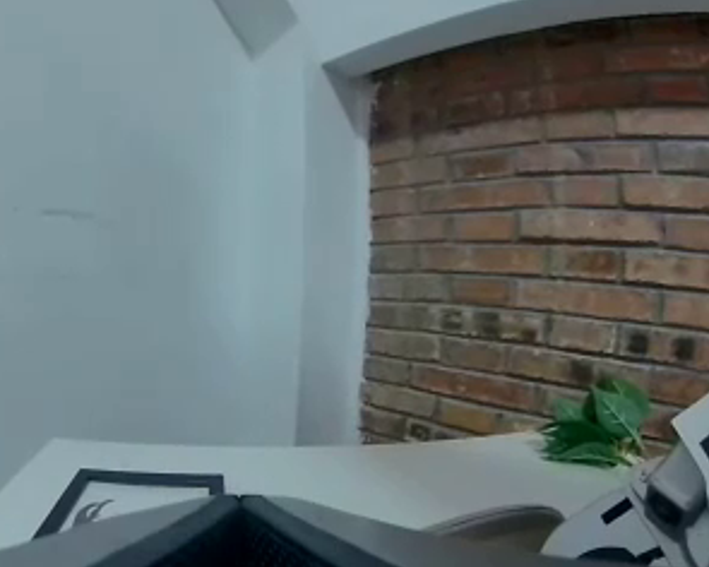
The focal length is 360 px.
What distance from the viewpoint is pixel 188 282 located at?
59.7 centimetres

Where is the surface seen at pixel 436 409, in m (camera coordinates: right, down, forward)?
(0.172, 0.249, 0.728)

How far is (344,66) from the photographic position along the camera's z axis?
712mm

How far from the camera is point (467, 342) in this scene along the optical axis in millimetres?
706

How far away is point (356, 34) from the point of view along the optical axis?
646mm

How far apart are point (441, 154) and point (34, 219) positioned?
72.3cm

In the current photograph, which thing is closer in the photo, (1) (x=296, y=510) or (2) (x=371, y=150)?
(1) (x=296, y=510)

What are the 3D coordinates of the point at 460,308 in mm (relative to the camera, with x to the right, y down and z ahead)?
(203, 46, 717)

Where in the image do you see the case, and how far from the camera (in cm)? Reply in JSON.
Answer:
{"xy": [498, 524], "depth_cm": 21.4}

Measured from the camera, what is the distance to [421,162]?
2.483 ft

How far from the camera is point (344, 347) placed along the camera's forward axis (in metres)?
0.771

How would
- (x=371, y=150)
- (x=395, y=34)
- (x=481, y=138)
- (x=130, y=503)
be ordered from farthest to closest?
(x=371, y=150)
(x=481, y=138)
(x=395, y=34)
(x=130, y=503)

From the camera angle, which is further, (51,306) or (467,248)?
(467,248)

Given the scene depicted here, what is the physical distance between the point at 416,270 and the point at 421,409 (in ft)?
0.929

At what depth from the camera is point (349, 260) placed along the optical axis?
0.775m

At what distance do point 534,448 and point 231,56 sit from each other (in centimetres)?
87.8

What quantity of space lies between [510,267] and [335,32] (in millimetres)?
550

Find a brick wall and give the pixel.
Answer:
[597, 234]

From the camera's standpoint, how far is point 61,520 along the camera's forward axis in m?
0.195
